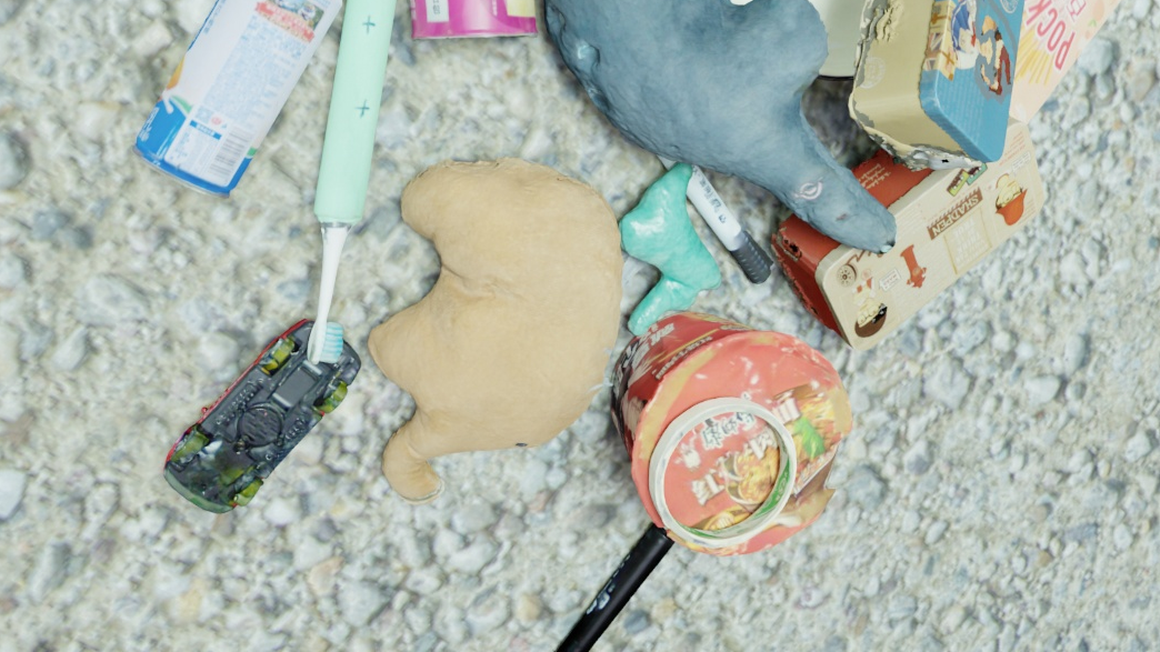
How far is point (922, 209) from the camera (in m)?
0.64
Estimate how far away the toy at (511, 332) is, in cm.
59.9
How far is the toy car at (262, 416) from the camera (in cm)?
57.7
